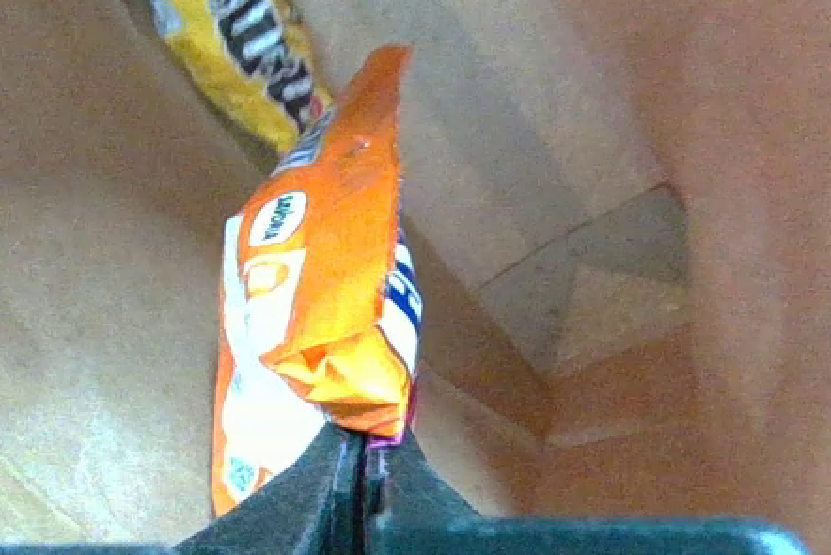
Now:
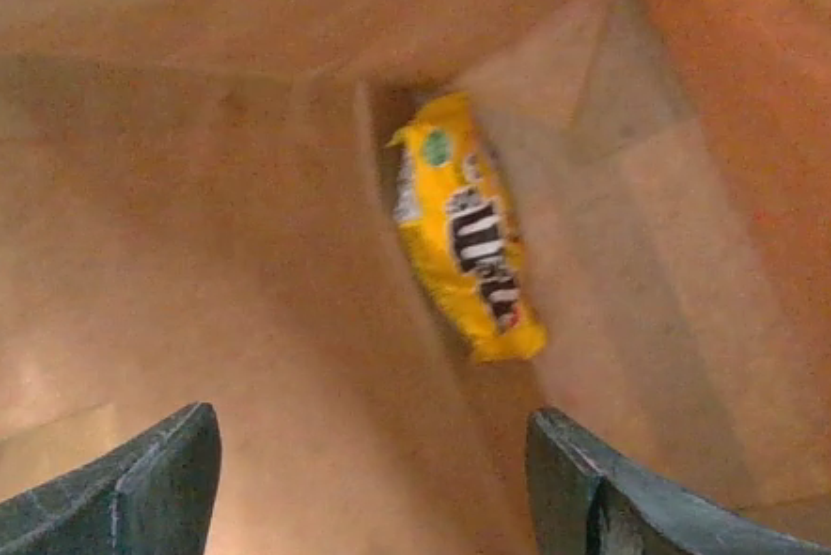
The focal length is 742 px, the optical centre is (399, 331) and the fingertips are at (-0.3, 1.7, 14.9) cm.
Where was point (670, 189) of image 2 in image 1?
out of view
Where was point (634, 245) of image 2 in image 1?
out of view
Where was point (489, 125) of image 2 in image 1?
out of view
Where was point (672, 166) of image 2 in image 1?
out of view
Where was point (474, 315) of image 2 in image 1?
[271, 119]
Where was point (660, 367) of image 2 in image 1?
[473, 116]
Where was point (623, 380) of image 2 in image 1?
[442, 139]
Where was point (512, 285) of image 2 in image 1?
[303, 74]
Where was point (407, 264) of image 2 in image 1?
[188, 84]
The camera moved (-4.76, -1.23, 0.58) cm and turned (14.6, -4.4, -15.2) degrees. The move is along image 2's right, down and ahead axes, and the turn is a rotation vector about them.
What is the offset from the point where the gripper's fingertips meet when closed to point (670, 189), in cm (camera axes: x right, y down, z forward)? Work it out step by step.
In image 1: out of view, so can't triangulate
Depth ≈ 32.4 cm
Right of the camera = (x − centre x) × depth / focal length = (670 − 399) × 32.4 / 742 = 11.8 cm
Down from the camera = (y − centre y) × depth / focal length = (189 − 331) × 32.4 / 742 = -6.2 cm
Offset = (right, down, depth) − fingertips = (11.8, -6.2, 32.4) − (-0.3, 1.7, 14.9) = (12.1, -7.9, 17.5) cm
If I closed now, would that point be between the fingertips? no
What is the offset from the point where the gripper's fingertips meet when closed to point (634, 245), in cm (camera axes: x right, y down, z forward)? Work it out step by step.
In image 1: out of view, so can't triangulate
Depth ≈ 33.6 cm
Right of the camera = (x − centre x) × depth / focal length = (634 − 399) × 33.6 / 742 = 10.6 cm
Down from the camera = (y − centre y) × depth / focal length = (245 − 331) × 33.6 / 742 = -3.9 cm
Offset = (right, down, depth) − fingertips = (10.6, -3.9, 33.6) − (-0.3, 1.7, 14.9) = (10.9, -5.6, 18.7) cm
If I closed now, would that point be between the fingertips? no
